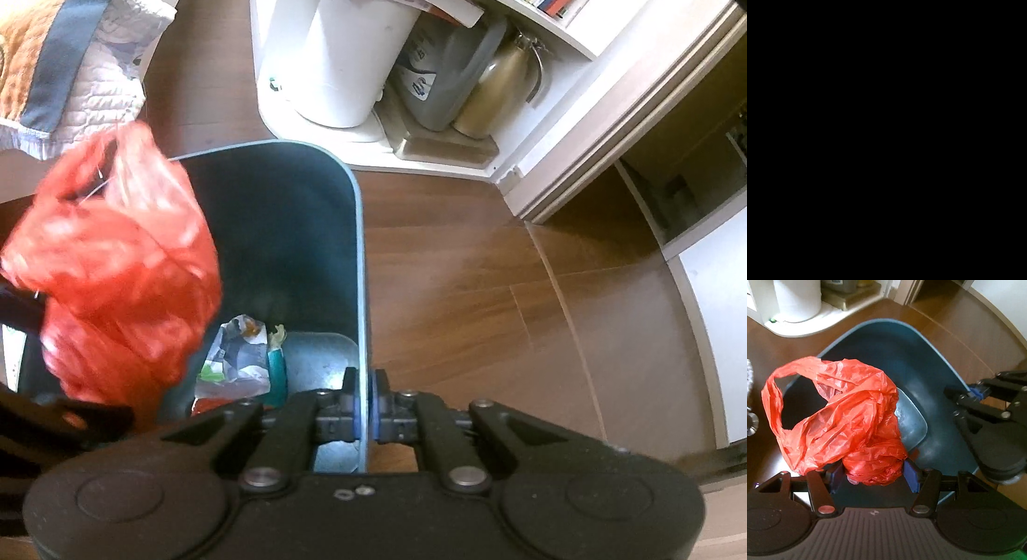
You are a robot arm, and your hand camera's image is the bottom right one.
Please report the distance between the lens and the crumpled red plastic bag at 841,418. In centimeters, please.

I'd estimate 10.6 cm.

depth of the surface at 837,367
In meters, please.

0.112 m.

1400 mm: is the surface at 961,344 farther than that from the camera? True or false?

False

